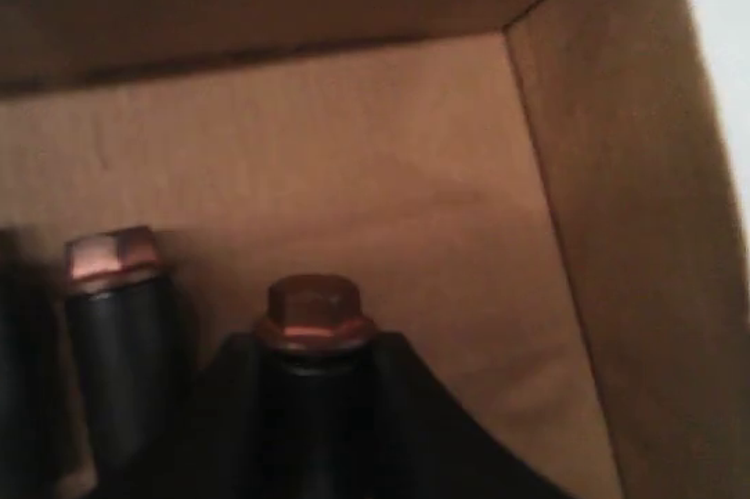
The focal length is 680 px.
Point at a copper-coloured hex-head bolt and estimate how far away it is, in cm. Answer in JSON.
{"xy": [314, 315], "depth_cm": 10.3}
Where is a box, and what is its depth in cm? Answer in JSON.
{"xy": [440, 101], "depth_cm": 14.4}
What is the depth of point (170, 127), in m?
0.129
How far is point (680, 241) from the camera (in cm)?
11.4
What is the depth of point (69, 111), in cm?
12.4
